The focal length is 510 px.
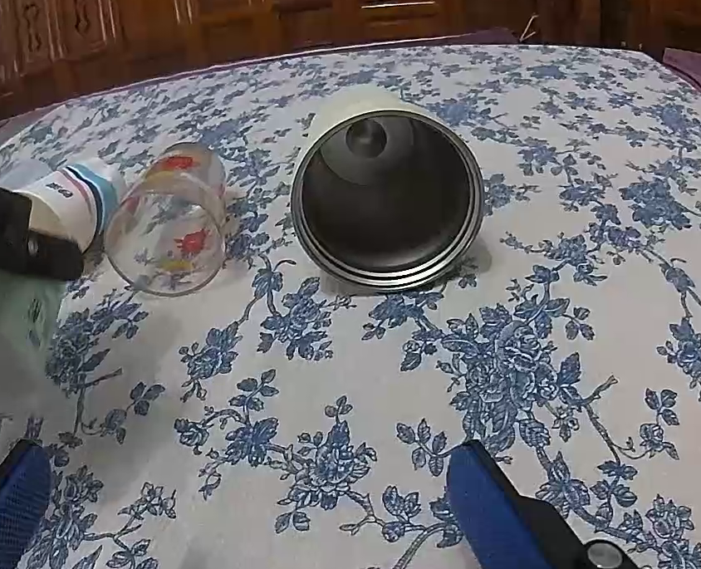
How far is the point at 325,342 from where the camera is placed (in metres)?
0.234

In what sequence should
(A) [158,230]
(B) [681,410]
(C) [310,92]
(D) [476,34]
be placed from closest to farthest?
1. (B) [681,410]
2. (A) [158,230]
3. (C) [310,92]
4. (D) [476,34]

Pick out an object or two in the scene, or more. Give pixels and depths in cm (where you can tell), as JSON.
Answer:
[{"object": "glass", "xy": [173, 232]}, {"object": "blue floral cloth", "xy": [584, 379], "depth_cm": 19.9}]

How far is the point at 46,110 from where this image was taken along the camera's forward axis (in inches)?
54.34

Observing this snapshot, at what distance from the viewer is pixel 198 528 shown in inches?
6.40

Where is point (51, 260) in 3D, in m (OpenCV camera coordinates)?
(-0.113, -0.010, 0.171)

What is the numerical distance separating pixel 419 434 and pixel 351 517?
0.042 metres

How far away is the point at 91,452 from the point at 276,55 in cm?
130.6

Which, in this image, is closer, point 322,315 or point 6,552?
point 6,552

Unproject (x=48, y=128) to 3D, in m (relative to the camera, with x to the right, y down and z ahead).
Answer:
(-0.456, -0.252, 0.667)

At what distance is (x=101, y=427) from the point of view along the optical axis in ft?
0.668

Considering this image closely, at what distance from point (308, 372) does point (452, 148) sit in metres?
0.120

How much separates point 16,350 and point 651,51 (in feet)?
3.032

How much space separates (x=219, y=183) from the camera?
297mm

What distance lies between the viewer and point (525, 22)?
1.151 m

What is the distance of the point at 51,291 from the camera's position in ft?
0.585

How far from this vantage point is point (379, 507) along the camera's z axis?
0.544 feet

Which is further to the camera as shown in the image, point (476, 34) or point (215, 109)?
point (476, 34)
